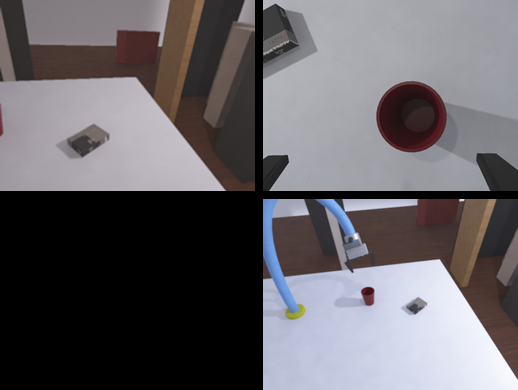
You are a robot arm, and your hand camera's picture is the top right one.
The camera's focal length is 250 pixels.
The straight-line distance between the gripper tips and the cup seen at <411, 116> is 19.5 cm.
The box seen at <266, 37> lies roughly 29.5 cm from the fingertips.
